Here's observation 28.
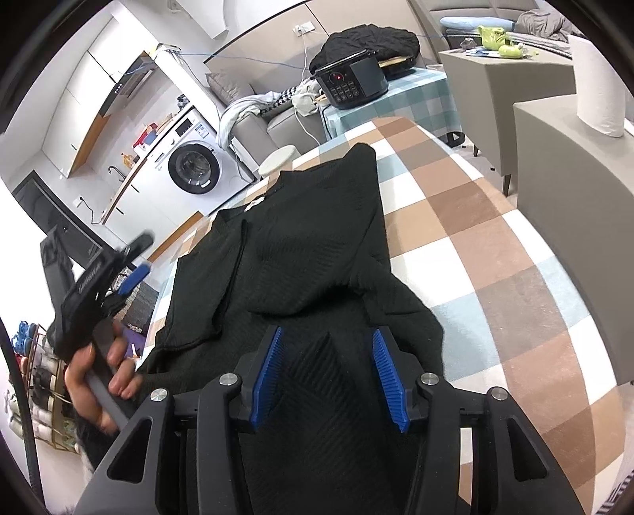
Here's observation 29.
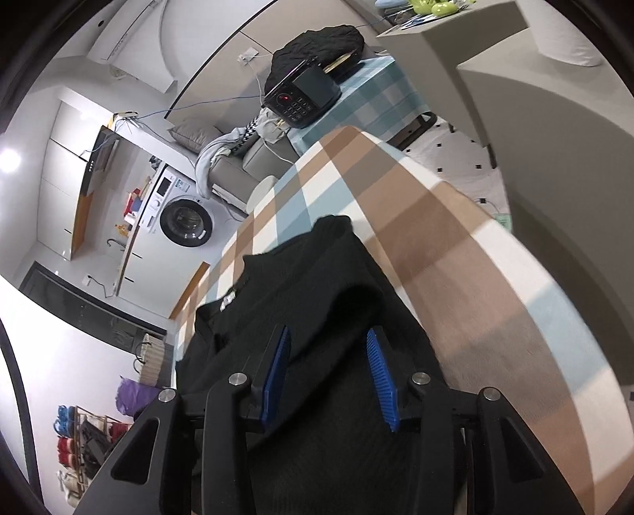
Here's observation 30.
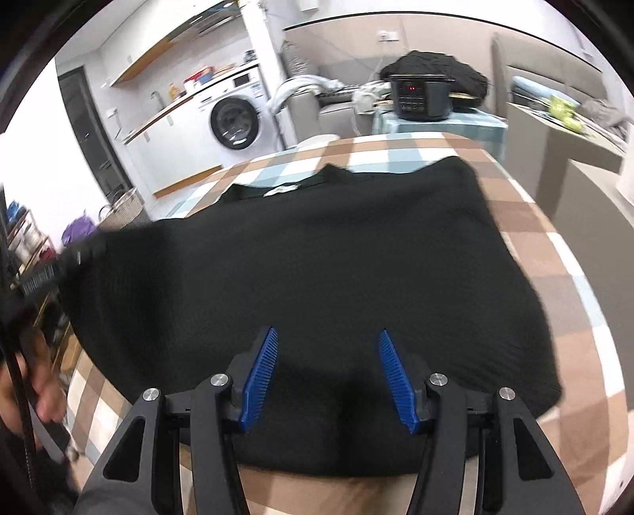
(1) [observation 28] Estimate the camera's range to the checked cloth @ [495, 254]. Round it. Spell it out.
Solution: Eighteen centimetres.
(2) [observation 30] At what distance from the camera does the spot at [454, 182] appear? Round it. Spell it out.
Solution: Twenty-six centimetres.
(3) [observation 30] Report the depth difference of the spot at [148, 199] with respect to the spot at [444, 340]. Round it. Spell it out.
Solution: Two hundred thirty centimetres.
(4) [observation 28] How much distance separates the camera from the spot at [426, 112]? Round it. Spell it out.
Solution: Eighty-four centimetres.
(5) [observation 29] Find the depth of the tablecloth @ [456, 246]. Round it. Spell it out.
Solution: Sixteen centimetres.
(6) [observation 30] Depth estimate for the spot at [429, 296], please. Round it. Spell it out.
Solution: Seventeen centimetres.
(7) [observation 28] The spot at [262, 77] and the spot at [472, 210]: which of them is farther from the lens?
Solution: The spot at [262, 77].
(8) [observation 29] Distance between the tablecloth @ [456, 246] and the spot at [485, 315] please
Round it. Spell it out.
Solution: Six centimetres.
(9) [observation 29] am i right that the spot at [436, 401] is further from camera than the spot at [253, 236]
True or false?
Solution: False.
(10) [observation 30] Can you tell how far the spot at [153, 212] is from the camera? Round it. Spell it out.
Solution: Two hundred twenty-three centimetres.
